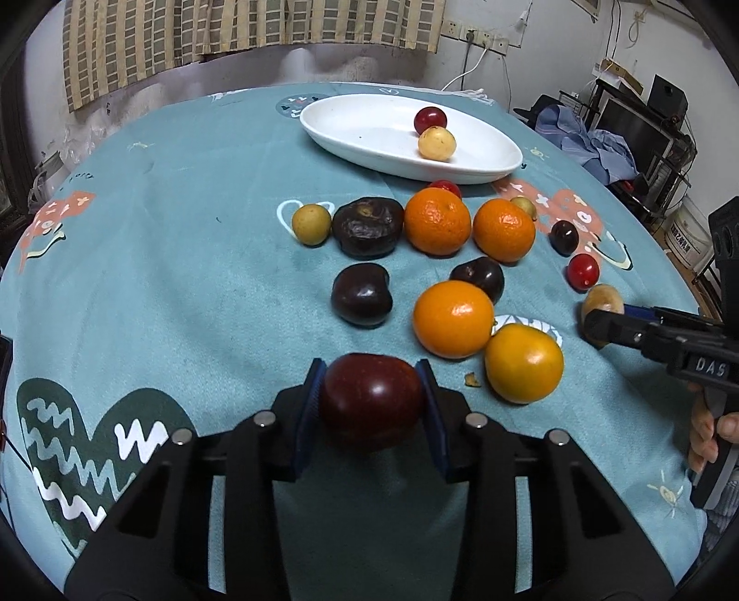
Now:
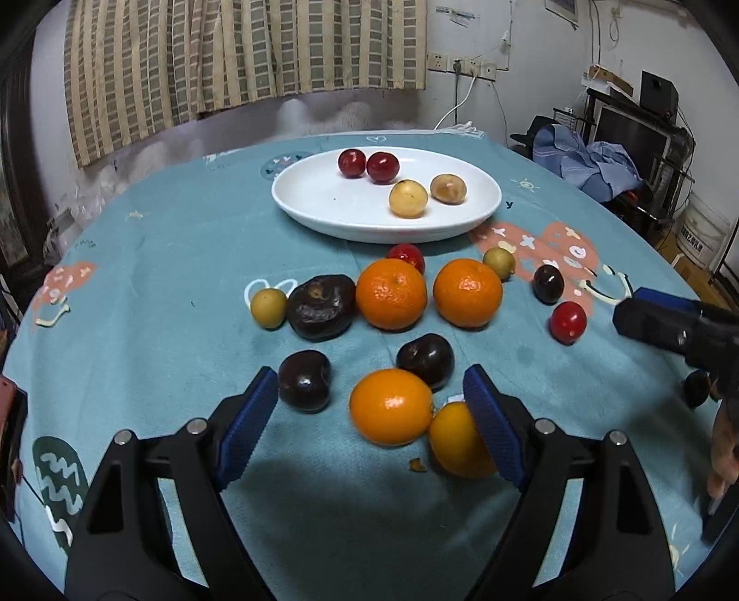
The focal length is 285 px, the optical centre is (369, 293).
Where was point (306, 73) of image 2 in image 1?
[318, 24]
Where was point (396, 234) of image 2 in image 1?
[434, 171]
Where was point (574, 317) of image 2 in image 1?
[589, 267]
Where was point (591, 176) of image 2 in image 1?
[590, 160]
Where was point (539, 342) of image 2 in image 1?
[561, 284]
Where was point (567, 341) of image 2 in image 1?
[582, 289]
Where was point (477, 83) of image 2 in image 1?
[488, 55]
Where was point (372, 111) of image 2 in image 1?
[378, 67]
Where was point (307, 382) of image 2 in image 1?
[370, 293]
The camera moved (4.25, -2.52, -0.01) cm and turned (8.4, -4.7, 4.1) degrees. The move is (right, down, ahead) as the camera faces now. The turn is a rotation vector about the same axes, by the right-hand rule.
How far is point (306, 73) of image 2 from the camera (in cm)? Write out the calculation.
Match in image 1: (318, 24)
Lens distortion: too large to triangulate
Estimated depth ≈ 73.3 cm
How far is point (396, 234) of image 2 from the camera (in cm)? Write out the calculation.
Match in image 1: (434, 171)
Lens distortion: too large to triangulate
Estimated depth ≈ 21.7 cm
